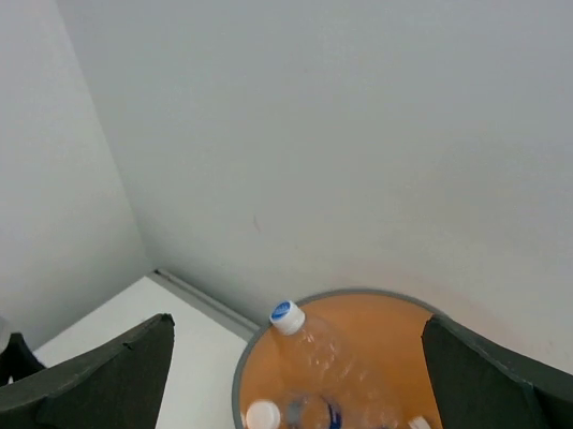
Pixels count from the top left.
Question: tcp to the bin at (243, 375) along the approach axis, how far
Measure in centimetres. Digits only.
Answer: 9.9

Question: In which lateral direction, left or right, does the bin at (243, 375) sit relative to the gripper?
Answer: left

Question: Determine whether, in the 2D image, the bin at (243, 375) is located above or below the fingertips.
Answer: below

